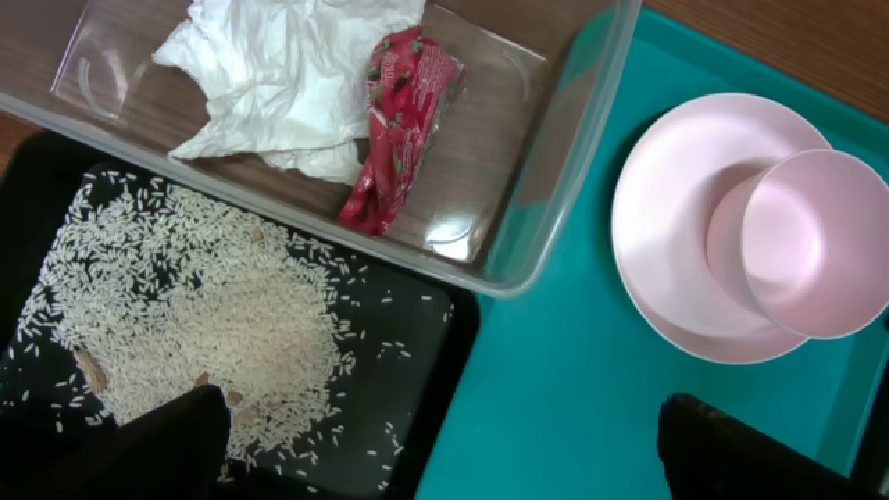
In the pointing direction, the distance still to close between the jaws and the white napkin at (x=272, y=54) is 21.0 cm.
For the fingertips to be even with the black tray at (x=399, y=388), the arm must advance 15.8 cm.
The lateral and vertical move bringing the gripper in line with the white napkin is 9.9 cm to the left and 6.0 cm up.
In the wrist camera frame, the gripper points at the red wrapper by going up.
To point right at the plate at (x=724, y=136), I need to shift 20.2 cm to the right and 0.4 cm up.
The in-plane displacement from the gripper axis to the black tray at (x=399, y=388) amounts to 3.1 cm to the left and 14.1 cm down.
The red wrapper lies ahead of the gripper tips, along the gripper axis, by 20.9 cm.
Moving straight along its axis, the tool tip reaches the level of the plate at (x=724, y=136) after 25.8 cm.
